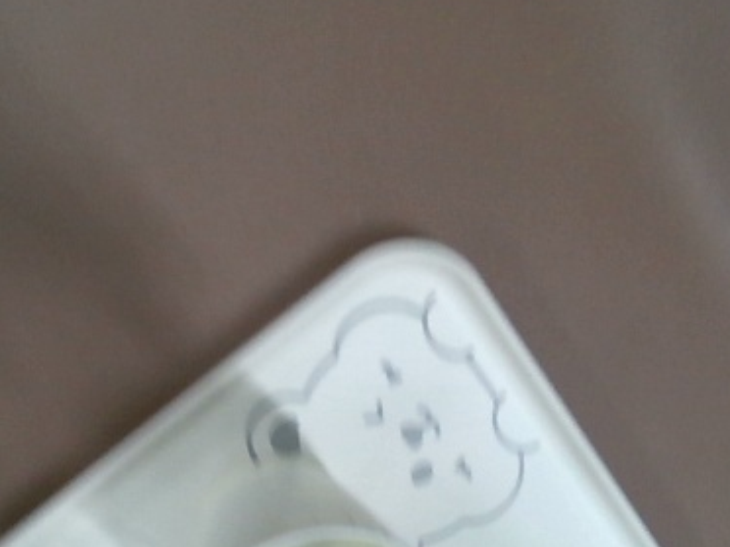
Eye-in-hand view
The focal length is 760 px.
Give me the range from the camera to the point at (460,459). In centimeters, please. 28.5
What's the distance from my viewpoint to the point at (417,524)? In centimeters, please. 28.4
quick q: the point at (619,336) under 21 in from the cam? Yes.
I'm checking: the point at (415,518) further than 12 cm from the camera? Yes.
